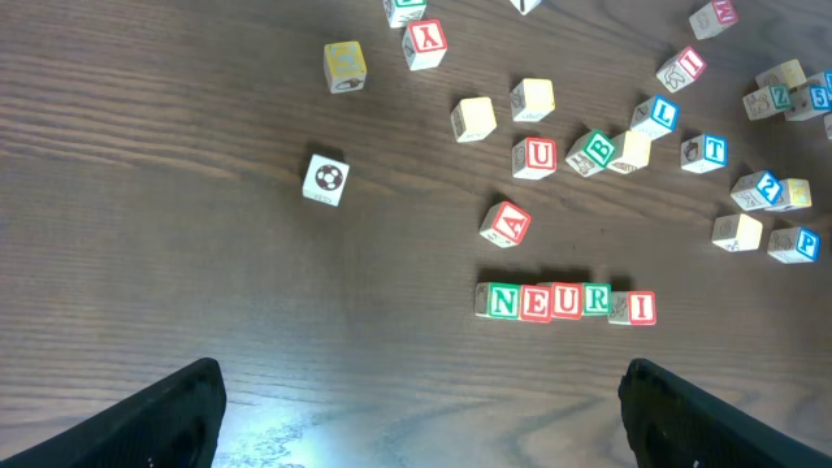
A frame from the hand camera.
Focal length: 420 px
For the yellow-faced cube at (472,116), is its width over 19 millimeters?
Answer:
Yes.
Tell me if the patterned cube at (533,95) would slide into a 30 millimeters opening without touching the sides.
Answer:
No.
Give the depth of the patterned cube at (533,95) relative to the camera. (in millimeters)
Answer:
Looking through the camera, the patterned cube at (533,95) is about 395 millimeters away.
What depth does the camera see the yellow-faced cube at (472,116) at in millimeters?
Answer:
The photo places the yellow-faced cube at (472,116) at a depth of 375 millimeters.
